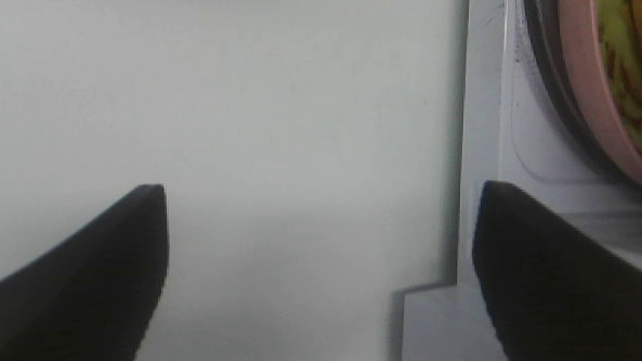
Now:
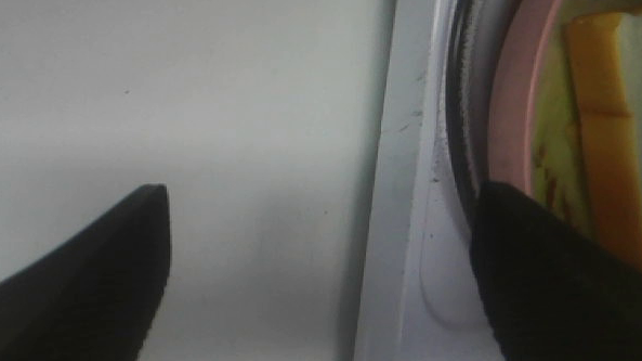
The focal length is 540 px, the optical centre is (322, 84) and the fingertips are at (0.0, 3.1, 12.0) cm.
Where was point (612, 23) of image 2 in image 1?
out of view
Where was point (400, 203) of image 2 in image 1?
[490, 81]
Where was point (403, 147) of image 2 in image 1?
[489, 38]
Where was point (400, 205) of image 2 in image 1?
[490, 82]
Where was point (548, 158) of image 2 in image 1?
[607, 34]
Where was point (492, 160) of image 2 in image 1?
[564, 42]
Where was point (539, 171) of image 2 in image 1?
[601, 45]
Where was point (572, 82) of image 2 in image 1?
out of view
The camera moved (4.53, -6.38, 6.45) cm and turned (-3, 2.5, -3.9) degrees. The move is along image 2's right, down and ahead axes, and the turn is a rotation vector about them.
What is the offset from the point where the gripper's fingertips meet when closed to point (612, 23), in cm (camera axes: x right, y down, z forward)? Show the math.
Match in image 1: out of view, so can't triangulate
Depth ≈ 20.3 cm
Right of the camera ≈ 10.7 cm
Down from the camera ≈ -2.3 cm
From the fingertips = (right, down, depth) - fingertips = (10.7, -2.3, 20.3) - (0.0, 3.1, 12.0) = (10.7, -5.4, 8.3) cm
Would closing now pinch that exact spot? no
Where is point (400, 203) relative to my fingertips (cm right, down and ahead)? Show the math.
Match in image 1: (490, 81)
Lens distortion: small
Corrected for the turn = (490, 81) rotated by (3, -2.5, 3.9) degrees = (465, 63)
Disparity in y = 63 - 203 = -140 px
Pixels from centre = 63 - 84 = -21 px
Depth = (focal length × move down - pixels from centre × move ahead) / disparity = (540 × (-6.38) - (-21) × 6.45) / (-140) = (-3445.2 - (-135.45)) / (-140) = -3309.75 / (-140) = 23.6 cm
Right of the camera = (x - centre x) × depth / focal length = (400 - 322) × 23.6 / 540 = 3.4 cm
Down from the camera = (y - centre y) × depth / focal length = (203 - 84) × 23.6 / 540 = 5.2 cm
From the fingertips = (right, down, depth) - fingertips = (3.4, 5.2, 23.6) - (0.0, 3.1, 12.0) = (3.4, 2.1, 11.6) cm
Would closing now pinch that exact spot? no
